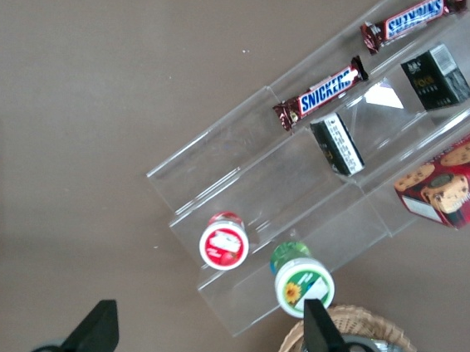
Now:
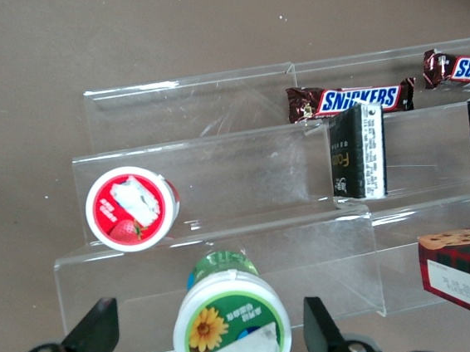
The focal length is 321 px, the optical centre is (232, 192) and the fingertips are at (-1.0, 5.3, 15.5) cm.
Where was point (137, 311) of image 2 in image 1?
[251, 293]
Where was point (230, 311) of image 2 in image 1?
[298, 280]
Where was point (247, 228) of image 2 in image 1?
[290, 224]
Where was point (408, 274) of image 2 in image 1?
[398, 204]
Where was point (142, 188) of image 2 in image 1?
[225, 234]
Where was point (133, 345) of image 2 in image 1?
[257, 311]
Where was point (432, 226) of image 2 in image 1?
[401, 169]
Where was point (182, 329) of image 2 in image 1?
[281, 296]
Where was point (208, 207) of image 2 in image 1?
[260, 212]
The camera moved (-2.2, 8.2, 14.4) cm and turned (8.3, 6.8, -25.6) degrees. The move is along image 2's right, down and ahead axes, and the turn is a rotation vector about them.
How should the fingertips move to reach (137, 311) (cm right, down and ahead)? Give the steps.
Match in image 1: (251, 293)
Lens distortion: small
With the camera's turn undone = (251, 293) rotated by (-8.3, -6.8, 25.6) degrees = (155, 336)
Parallax in y = 336 - 311 = 25 px
Pixels from centre = 336 - 192 = 144 px
Depth = (focal length * move down - pixels from centre * move ahead) / parallax = (321 * 8.2 - 144 * 14.4) / 25 = (2632.2 - 2073.6) / 25 = 558.6 / 25 = 22.3 cm
Right of the camera = (x - centre x) * depth / focal length = (137 - 232) * 22.3 / 321 = -6.6 cm
Down from the camera = (y - centre y) * depth / focal length = (311 - 192) * 22.3 / 321 = 8.3 cm
From the fingertips = (right, down, depth) - fingertips = (-6.6, 8.3, 22.3) - (-1.0, 5.3, 15.5) = (-5.6, 3.0, 6.8) cm
Would closing now pinch that exact spot? no
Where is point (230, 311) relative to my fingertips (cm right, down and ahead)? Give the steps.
Match in image 1: (298, 280)
Lens distortion: small
With the camera's turn undone = (298, 280) rotated by (-8.3, -6.8, 25.6) degrees = (206, 343)
Parallax in y = 343 - 311 = 32 px
Pixels from centre = 343 - 192 = 151 px
Depth = (focal length * move down - pixels from centre * move ahead) / parallax = (321 * 8.2 - 151 * 14.4) / 32 = (2632.2 - 2174.4) / 32 = 457.8 / 32 = 14.3 cm
Right of the camera = (x - centre x) * depth / focal length = (230 - 232) * 14.3 / 321 = -0.1 cm
Down from the camera = (y - centre y) * depth / focal length = (311 - 192) * 14.3 / 321 = 5.3 cm
From the fingertips = (right, down, depth) - fingertips = (-0.1, 5.3, 14.3) - (-1.0, 5.3, 15.5) = (0.9, 0.0, -1.2) cm
Would closing now pinch that exact spot? yes
